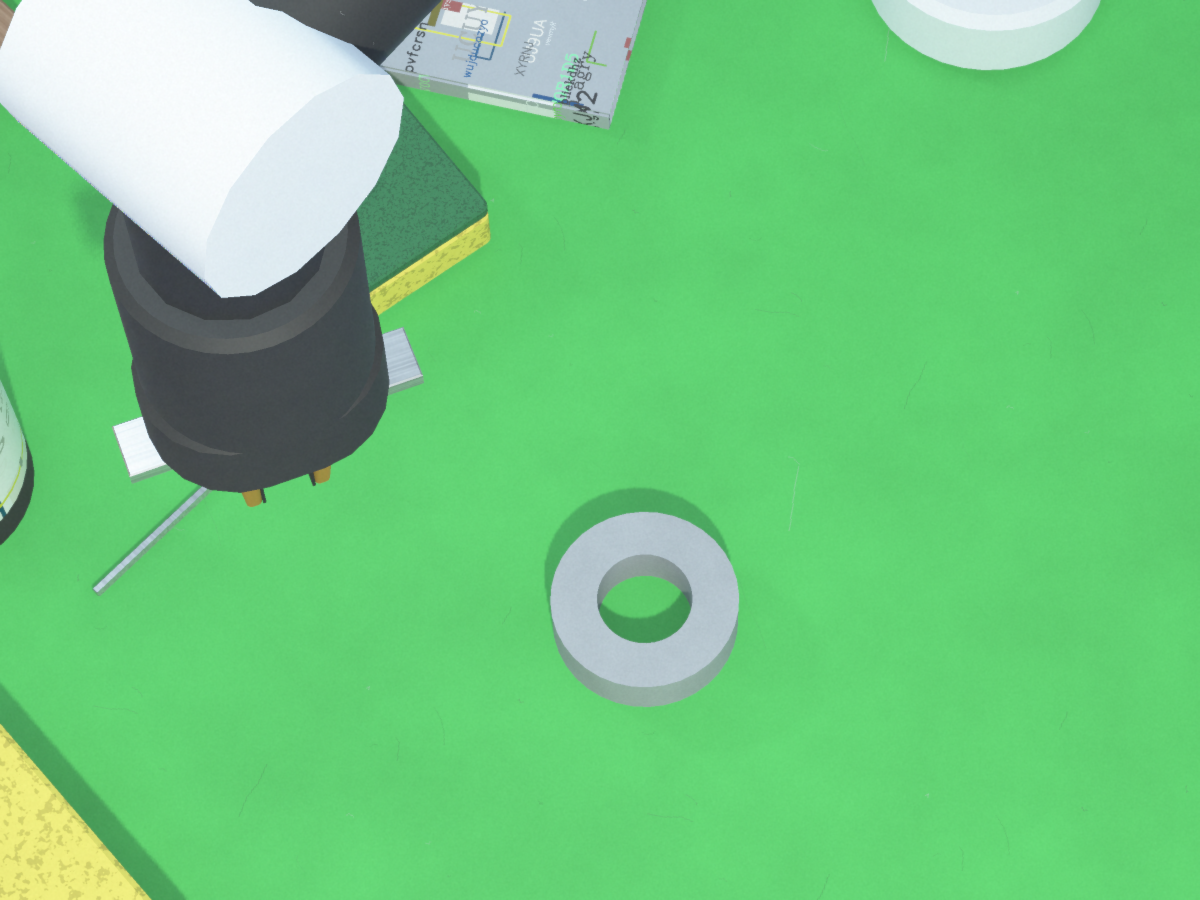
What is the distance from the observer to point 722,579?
3.634 feet

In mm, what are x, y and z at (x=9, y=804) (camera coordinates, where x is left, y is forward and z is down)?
(189, 1060, 114)

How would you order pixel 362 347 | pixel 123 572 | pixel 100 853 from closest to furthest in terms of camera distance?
pixel 362 347 < pixel 100 853 < pixel 123 572

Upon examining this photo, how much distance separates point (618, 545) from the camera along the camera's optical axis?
1.11 m

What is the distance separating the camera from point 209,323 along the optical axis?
0.87 meters

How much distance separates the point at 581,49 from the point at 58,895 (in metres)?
0.37

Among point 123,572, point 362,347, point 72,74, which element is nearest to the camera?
point 72,74

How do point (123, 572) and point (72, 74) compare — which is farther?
point (123, 572)

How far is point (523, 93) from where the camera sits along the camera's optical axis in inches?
47.17

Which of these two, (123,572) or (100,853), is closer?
(100,853)

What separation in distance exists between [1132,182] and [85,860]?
1.452 feet

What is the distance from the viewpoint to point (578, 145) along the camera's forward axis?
120.0cm

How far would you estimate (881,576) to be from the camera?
1127mm

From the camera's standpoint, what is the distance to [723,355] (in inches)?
45.81

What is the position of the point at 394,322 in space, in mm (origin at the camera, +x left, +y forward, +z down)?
(73, 1172, -45)

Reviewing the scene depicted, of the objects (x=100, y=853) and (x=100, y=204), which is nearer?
(x=100, y=853)

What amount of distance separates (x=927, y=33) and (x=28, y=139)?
1.079ft

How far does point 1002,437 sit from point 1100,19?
17.5 cm

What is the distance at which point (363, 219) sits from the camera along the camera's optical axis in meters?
1.16

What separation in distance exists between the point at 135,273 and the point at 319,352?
0.175 ft

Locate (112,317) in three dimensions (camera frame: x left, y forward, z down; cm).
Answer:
(17.3, 117.5, -4.7)

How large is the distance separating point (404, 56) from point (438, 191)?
0.226 feet

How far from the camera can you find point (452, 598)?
1.13 m
